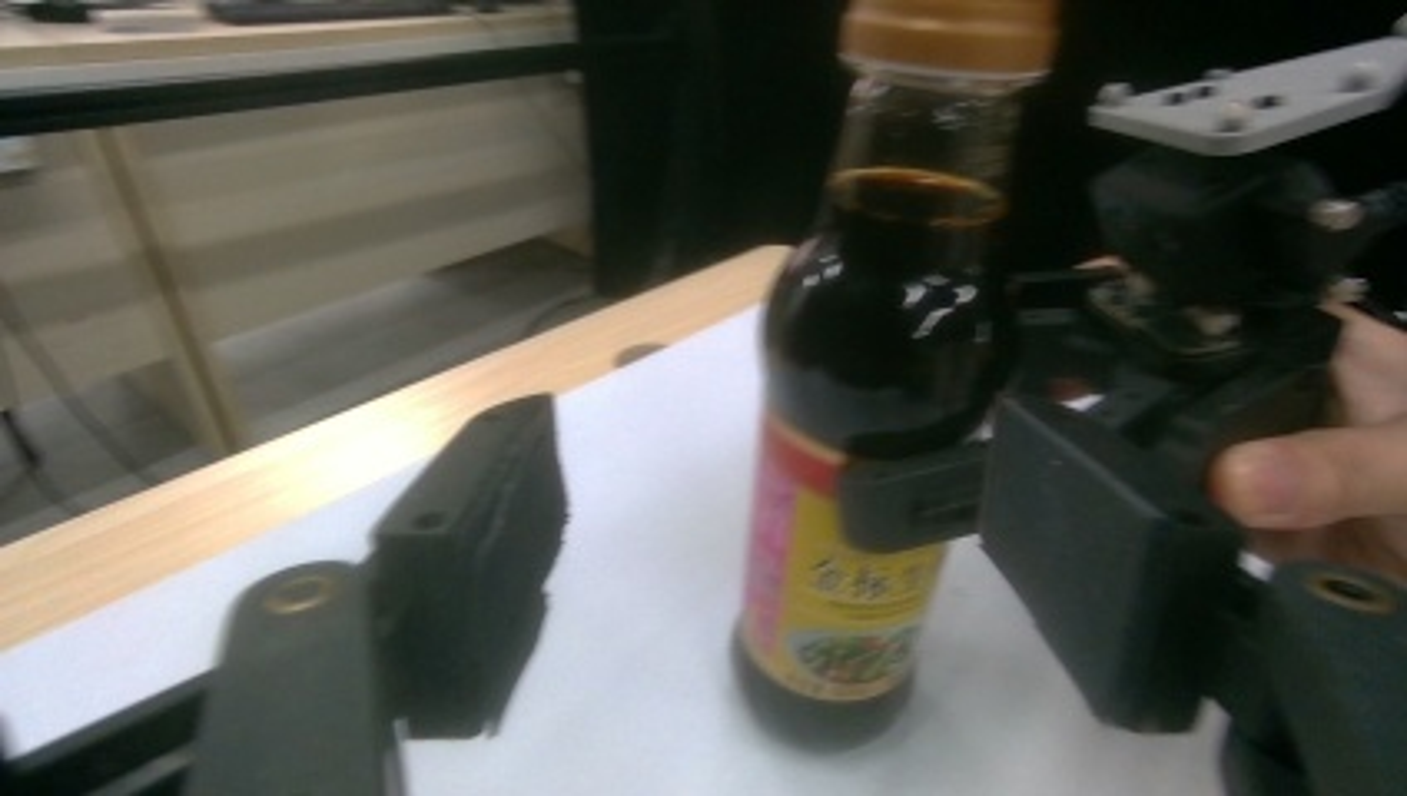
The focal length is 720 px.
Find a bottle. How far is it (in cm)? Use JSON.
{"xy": [887, 346], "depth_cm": 16.2}
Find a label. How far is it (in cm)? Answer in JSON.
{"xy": [837, 598], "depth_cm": 20.0}
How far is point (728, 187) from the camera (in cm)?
137.2
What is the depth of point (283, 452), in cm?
40.2
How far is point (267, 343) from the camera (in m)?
1.721
